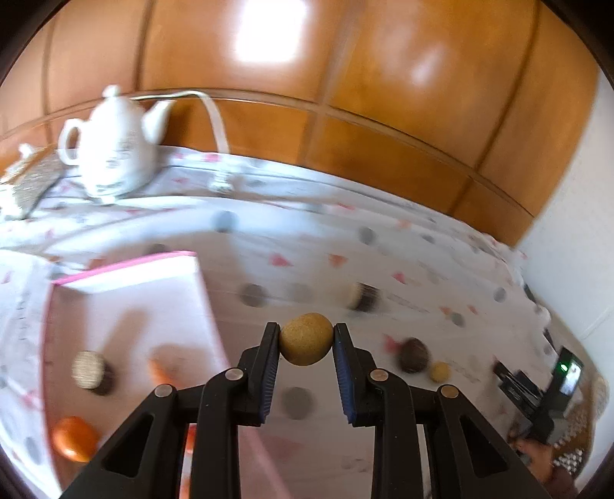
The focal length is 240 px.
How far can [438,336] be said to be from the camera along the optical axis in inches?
10.95

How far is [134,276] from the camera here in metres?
0.202

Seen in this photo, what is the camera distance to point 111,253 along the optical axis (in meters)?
0.225

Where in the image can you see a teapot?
[115,154]

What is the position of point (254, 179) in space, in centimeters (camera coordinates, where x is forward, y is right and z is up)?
(40.4, -9.4, 16.2)

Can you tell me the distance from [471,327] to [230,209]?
1.335 ft

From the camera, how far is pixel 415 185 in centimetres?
46.2

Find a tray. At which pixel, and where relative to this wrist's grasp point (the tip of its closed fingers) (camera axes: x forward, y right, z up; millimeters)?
(127, 307), offset (56, -181, -6)

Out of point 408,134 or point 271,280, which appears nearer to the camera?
point 271,280

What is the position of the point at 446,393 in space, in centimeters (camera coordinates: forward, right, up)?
(6.0, 4.7, -4.2)

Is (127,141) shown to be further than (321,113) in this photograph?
No

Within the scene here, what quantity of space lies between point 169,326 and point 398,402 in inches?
8.05

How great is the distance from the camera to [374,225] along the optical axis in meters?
0.375

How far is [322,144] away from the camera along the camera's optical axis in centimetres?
40.4

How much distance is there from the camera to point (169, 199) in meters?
0.282

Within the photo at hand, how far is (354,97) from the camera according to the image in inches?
13.05

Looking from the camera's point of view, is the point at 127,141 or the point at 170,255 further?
the point at 127,141

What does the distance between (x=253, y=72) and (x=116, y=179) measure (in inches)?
11.38

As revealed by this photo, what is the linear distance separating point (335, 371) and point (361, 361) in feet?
0.458
